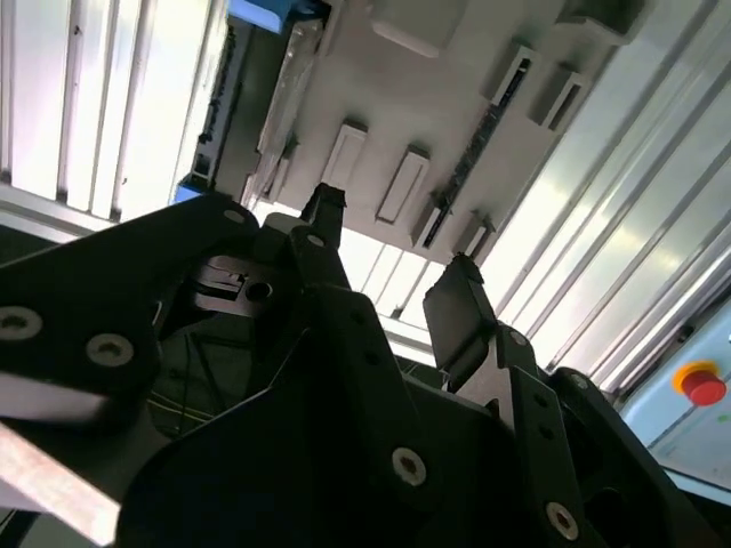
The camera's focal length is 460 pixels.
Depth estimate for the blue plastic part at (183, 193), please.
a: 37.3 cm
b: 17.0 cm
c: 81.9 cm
b

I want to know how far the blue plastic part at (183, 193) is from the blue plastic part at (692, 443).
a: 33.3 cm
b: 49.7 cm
b

